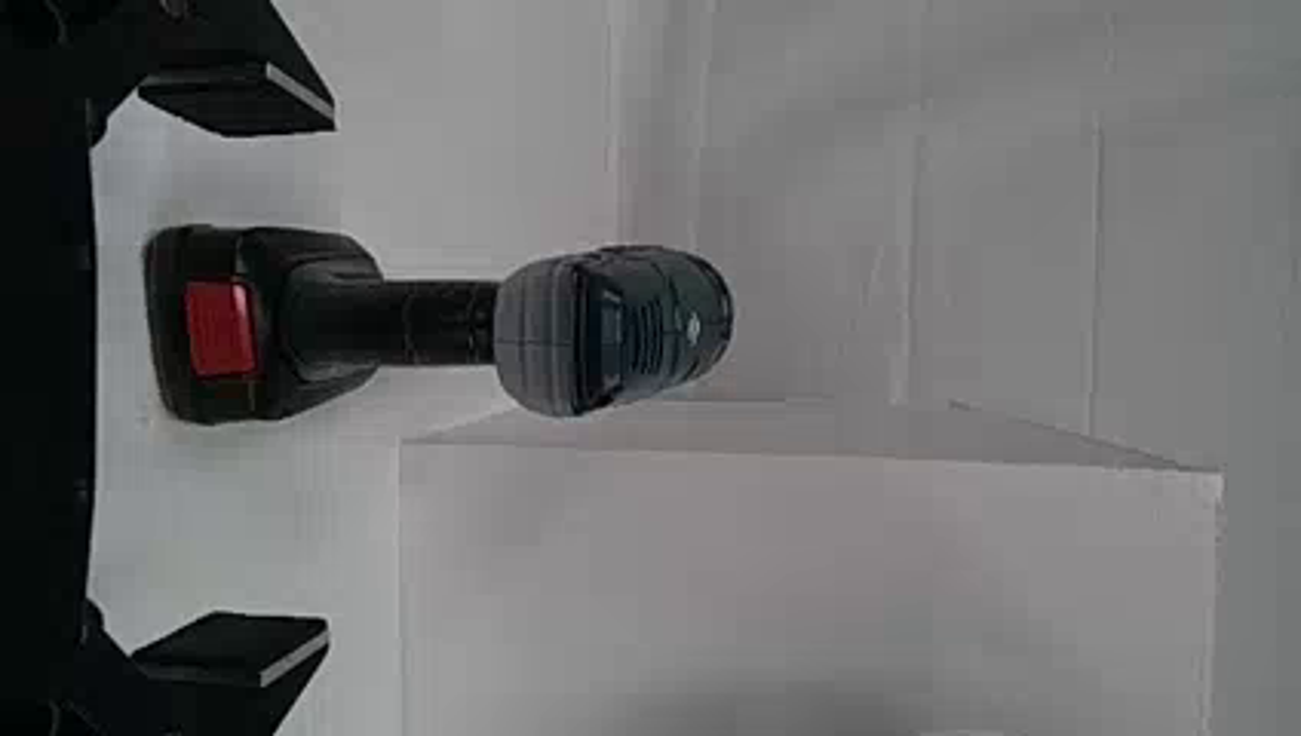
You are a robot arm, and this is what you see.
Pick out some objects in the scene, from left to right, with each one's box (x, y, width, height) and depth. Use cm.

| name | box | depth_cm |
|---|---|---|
| black cordless drill | [144, 227, 589, 196] | 20.6 |
| white box | [402, 405, 819, 331] | 34.0 |

